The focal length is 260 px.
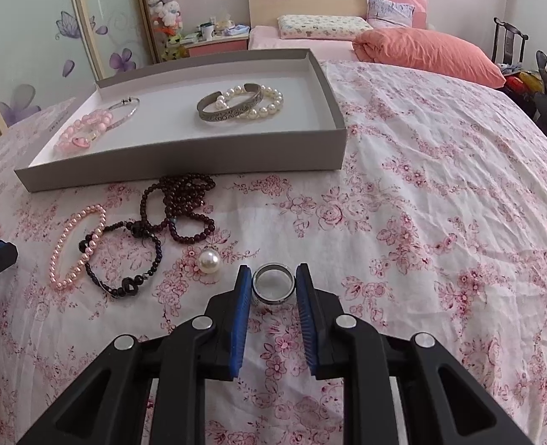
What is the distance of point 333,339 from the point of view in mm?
71

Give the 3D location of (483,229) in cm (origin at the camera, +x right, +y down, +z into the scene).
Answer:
(15.0, 0.7, 14.1)

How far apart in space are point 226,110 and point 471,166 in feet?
0.749

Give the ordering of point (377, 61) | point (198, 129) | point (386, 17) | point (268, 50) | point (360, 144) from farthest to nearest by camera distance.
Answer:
point (386, 17) → point (377, 61) → point (268, 50) → point (198, 129) → point (360, 144)

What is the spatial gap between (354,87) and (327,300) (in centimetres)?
26.8

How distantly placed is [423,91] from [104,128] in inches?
15.81

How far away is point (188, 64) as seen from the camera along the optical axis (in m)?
0.288

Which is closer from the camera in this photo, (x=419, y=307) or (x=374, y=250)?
(x=419, y=307)

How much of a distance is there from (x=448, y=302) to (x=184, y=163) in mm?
188

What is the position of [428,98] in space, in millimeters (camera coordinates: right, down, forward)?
(198, -155, 260)

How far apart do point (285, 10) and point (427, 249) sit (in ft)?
6.961

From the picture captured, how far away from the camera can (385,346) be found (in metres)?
0.067

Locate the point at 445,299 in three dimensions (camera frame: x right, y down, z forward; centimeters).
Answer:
(9.4, 4.4, 11.6)

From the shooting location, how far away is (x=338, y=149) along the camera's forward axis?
6.44 inches

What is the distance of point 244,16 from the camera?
5.175 feet

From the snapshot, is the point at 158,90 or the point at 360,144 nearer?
the point at 360,144

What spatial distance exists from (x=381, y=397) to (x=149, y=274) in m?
0.128

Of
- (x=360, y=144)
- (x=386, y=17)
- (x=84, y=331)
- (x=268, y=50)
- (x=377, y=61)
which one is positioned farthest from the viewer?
(x=386, y=17)

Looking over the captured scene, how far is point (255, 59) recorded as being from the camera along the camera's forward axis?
287 millimetres

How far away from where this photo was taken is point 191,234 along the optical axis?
0.506 ft

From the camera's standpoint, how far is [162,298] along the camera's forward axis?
0.128m

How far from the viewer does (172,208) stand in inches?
6.24

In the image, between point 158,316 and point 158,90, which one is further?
point 158,90
